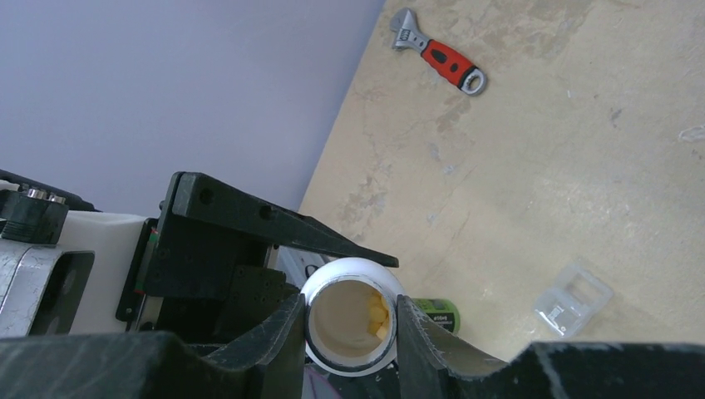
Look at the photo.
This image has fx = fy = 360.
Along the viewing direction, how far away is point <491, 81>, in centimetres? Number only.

44.4

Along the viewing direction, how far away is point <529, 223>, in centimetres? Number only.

37.6

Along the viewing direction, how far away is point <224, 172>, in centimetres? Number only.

69.8

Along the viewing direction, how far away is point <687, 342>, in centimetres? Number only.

26.5

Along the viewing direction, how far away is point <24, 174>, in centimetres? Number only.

55.2

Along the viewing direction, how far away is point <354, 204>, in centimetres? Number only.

62.9

